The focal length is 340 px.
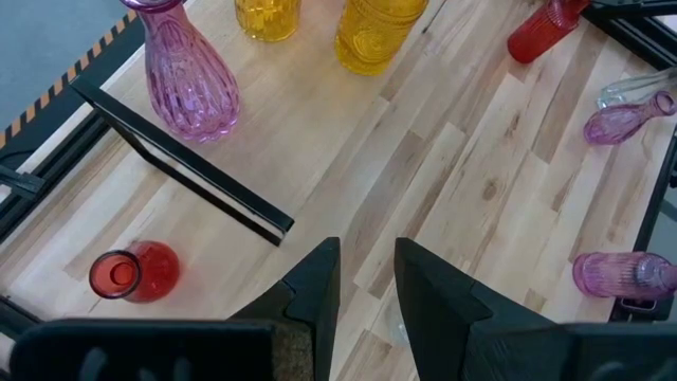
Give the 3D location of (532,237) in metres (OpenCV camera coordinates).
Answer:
(0.287, 0.066, 0.509)

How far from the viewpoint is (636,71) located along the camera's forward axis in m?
0.62

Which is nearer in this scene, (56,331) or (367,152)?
(56,331)

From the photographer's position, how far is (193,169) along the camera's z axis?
0.26m

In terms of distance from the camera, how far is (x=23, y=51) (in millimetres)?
1204

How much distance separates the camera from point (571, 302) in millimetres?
498

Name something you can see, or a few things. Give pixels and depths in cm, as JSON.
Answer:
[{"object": "red vase", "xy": [133, 272], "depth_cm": 31.3}]

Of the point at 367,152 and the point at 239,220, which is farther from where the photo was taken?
the point at 367,152

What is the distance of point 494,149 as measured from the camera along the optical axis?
1.730 feet

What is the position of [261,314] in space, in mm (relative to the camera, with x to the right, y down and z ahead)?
(-14, 21, 61)

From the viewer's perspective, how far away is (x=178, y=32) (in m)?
0.21

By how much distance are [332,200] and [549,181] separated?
0.35 metres

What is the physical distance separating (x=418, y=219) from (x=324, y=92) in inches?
9.26

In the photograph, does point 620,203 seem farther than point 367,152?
Yes

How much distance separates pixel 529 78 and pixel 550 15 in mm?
102

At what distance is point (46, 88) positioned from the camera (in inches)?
46.92

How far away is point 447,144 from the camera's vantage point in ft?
1.69

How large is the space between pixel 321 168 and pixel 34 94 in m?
1.40
